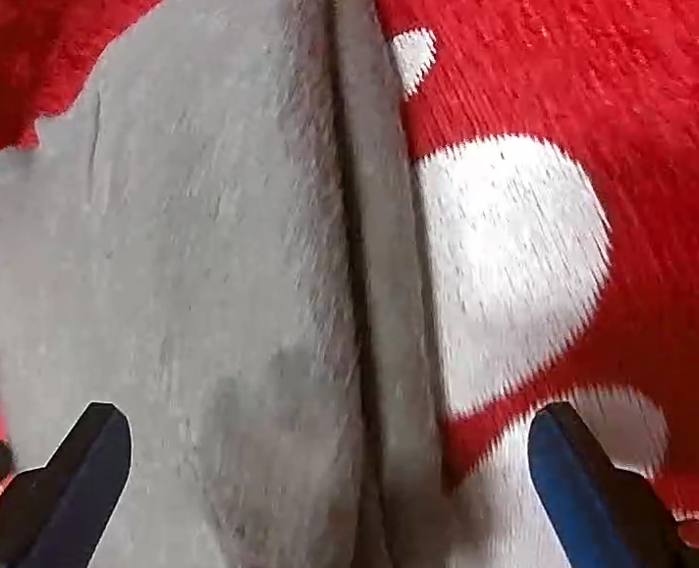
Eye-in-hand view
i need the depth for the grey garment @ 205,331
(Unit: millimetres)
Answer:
146 mm
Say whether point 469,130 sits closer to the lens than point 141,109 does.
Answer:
yes
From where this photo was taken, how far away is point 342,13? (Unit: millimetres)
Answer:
142 mm
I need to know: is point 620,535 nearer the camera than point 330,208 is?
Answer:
yes
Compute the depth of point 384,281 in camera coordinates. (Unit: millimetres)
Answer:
135 mm
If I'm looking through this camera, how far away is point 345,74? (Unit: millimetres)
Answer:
140 mm
